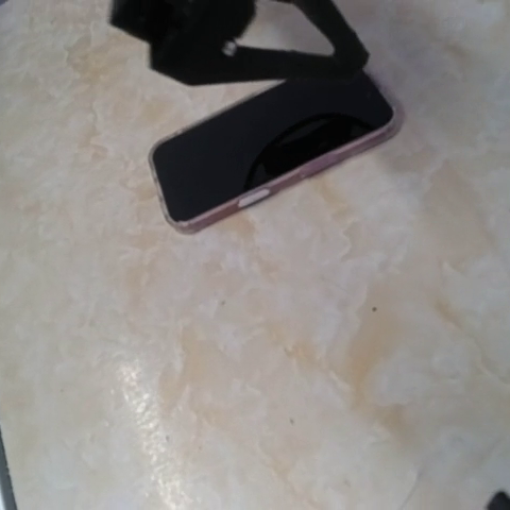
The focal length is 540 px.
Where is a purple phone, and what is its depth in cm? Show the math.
Position in the image: (301, 126)
Edge pixels: (161, 194), (379, 89)
Size in pixels = √((379 − 161)² + (194 − 89)²) = 242 px
Physical size ≈ 14.8 cm
Distance = focal length × physical size / size in pixels = 540 × 14.8 / 242 = 33.0 cm
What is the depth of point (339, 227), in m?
0.291
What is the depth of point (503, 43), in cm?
31.4
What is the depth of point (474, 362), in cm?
23.6
